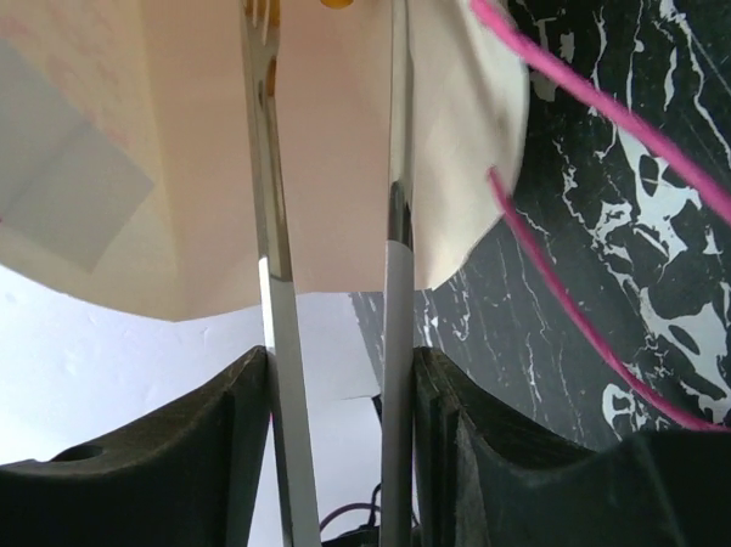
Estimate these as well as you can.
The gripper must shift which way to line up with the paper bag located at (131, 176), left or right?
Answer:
Left
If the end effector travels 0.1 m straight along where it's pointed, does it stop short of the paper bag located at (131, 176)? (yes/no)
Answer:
No
